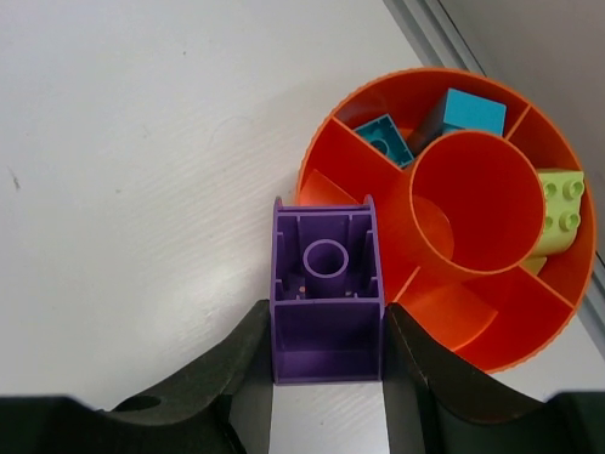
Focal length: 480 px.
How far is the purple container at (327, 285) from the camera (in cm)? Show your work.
Real size ≈ 5.3 cm
Edge pixels: (324, 208), (328, 381)
Size in pixels = √((328 - 324)² + (381 - 208)²) = 173 px
Distance from the camera = focal length × real size / size in pixels = 480 × 5.3 / 173 = 14.7 cm
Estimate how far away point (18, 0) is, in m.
0.30
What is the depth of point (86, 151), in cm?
29.0
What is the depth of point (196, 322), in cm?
28.4
